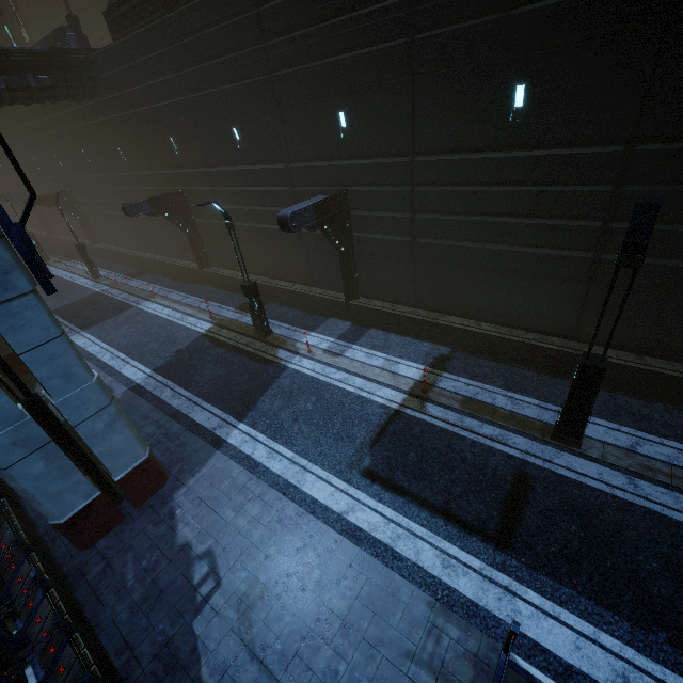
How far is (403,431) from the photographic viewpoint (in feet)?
31.2

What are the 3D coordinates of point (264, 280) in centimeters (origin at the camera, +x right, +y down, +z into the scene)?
(-453, -359, 2000)

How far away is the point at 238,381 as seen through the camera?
40.5ft

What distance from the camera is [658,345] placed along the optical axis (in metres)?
10.5

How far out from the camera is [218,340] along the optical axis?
14.9 metres

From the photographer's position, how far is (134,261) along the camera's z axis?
26.4m

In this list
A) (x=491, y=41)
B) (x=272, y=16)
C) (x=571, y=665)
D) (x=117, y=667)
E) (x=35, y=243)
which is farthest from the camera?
(x=35, y=243)

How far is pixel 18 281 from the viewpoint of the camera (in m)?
5.71

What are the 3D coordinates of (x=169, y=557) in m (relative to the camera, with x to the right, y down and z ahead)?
(-3.78, 4.74, 7.48)

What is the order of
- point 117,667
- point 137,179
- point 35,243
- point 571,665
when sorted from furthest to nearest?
point 35,243 > point 137,179 > point 117,667 > point 571,665

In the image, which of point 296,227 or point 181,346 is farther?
point 181,346

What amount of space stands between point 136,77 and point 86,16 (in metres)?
27.5

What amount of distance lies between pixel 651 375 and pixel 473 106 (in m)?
9.56

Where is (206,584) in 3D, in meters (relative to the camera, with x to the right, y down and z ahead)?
(-2.75, 4.94, 6.95)

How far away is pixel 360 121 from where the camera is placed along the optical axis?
12.4 meters

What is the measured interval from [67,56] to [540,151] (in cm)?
2439

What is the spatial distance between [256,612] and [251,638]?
39cm

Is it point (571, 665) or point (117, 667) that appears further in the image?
point (117, 667)

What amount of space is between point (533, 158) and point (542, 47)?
252cm

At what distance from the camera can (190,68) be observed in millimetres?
15523

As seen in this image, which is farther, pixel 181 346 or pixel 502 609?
pixel 181 346

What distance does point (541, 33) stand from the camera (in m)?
8.42

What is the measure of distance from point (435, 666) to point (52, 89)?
1135 inches
